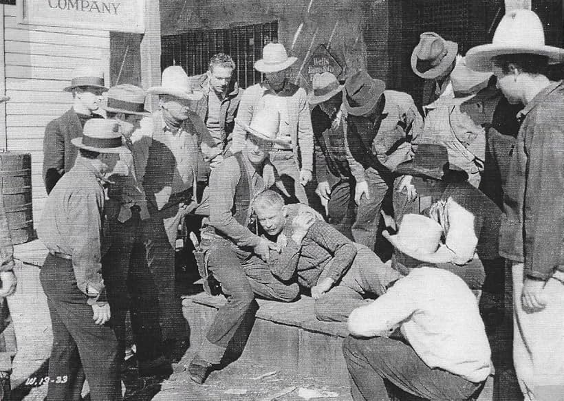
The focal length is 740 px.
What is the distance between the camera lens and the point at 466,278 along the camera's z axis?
5207 millimetres

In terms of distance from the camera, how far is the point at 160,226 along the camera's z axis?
6.03 meters

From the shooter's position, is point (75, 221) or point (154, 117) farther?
point (154, 117)

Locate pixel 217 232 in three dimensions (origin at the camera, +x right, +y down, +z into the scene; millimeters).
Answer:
(-515, 259, 5961)

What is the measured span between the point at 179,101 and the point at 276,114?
0.89m

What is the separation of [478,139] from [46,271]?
10.7 ft

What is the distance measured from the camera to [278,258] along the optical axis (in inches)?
229

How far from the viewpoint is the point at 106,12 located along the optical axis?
627 centimetres

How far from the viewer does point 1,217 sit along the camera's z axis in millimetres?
4574

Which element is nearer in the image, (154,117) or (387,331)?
(387,331)

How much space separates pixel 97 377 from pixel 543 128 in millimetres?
2941

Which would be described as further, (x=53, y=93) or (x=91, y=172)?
(x=53, y=93)

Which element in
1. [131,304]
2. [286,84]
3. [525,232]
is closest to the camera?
[525,232]

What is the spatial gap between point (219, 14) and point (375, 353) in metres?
7.89

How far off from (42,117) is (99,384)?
13.4ft

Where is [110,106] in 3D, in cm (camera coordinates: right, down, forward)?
(-132, -72, 574)

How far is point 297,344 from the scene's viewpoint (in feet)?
18.2

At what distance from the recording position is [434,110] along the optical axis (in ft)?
19.3

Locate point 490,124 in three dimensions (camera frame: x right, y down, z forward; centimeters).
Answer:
(155, -57, 555)

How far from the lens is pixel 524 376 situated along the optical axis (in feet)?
13.4

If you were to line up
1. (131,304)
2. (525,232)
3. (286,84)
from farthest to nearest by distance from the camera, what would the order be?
(286,84)
(131,304)
(525,232)

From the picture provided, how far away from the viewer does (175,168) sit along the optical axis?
19.8 feet

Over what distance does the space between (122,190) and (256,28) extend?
5.98 m
